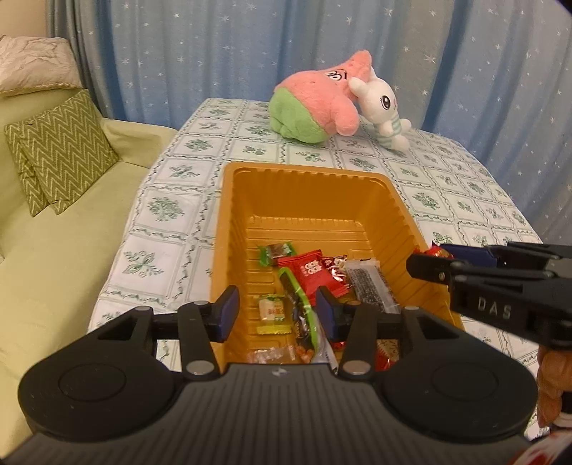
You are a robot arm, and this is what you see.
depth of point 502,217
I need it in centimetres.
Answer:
About 42.3 cm
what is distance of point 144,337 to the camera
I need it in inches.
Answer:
About 2.8 in
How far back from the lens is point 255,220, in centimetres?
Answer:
About 33.6 cm
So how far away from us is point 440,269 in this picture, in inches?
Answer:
About 6.2 in
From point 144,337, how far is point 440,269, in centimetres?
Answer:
About 17.7 cm
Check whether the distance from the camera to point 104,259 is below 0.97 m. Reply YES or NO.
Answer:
YES
